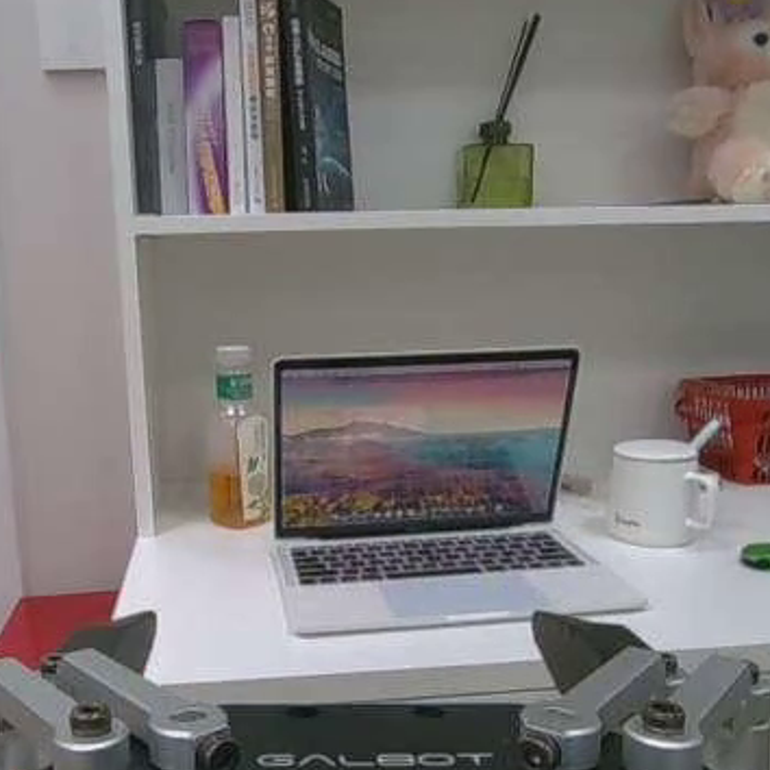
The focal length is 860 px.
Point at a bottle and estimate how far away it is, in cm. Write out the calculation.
Location: (240, 442)
Opposite edges: (239, 346), (239, 527)
Size in pixels = 527 - 346 = 181 px
Physical size ≈ 20.0 cm
Distance from the camera = focal length · physical size / size in pixels = 860 · 20.0 / 181 = 95.0 cm
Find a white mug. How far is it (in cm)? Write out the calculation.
Location: (660, 492)
Opposite edges: (664, 440), (664, 547)
Size in pixels = 547 - 440 = 107 px
Physical size ≈ 10.8 cm
Distance from the camera = focal length · physical size / size in pixels = 860 · 10.8 / 107 = 86.8 cm
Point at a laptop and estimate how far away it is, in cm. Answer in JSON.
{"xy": [418, 464], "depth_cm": 86.0}
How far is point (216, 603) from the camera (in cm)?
76.1
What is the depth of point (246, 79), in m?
0.901
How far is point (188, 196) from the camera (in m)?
0.938
